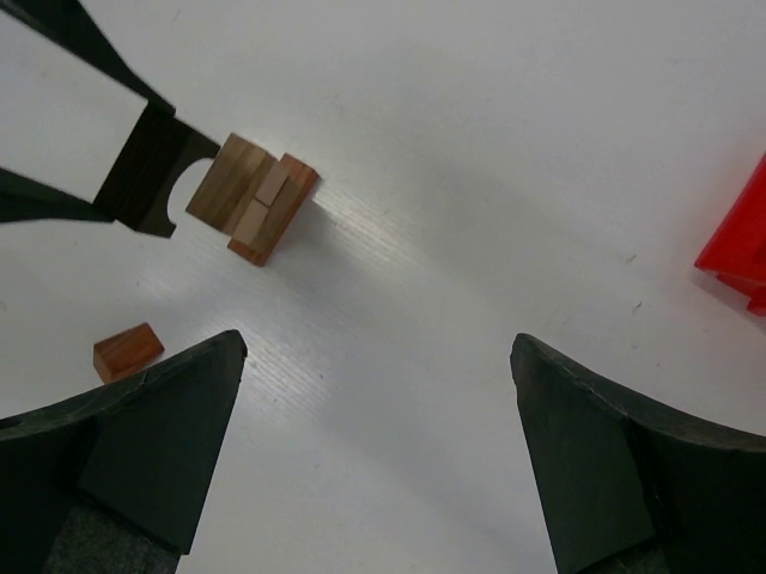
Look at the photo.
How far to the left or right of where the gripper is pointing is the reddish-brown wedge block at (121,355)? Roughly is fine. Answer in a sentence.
To be in line with the reddish-brown wedge block at (121,355), the fingertips should slide 21 centimetres left.
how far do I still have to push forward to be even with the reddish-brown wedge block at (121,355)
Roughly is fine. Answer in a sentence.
The reddish-brown wedge block at (121,355) lies ahead of the gripper tips, along the gripper axis, by 11 centimetres.
